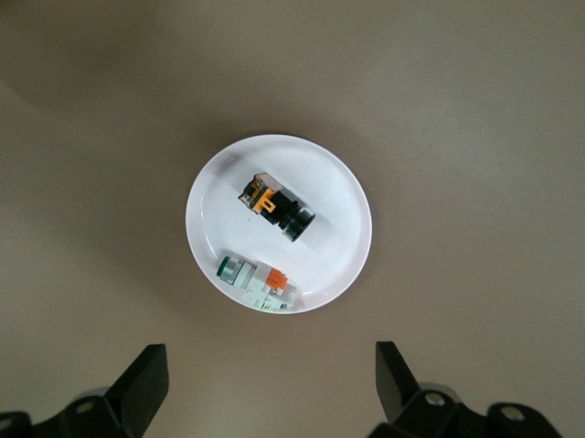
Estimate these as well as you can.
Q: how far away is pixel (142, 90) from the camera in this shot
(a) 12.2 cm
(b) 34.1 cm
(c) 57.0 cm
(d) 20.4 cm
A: (b) 34.1 cm
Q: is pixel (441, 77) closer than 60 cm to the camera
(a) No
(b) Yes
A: (b) Yes
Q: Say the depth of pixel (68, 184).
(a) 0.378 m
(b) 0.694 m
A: (a) 0.378 m
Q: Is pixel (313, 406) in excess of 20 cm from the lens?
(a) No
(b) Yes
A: (b) Yes
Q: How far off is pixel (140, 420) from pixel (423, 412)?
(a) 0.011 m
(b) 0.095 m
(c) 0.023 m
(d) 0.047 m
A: (b) 0.095 m
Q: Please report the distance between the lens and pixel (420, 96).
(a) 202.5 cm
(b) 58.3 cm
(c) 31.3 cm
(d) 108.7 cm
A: (c) 31.3 cm
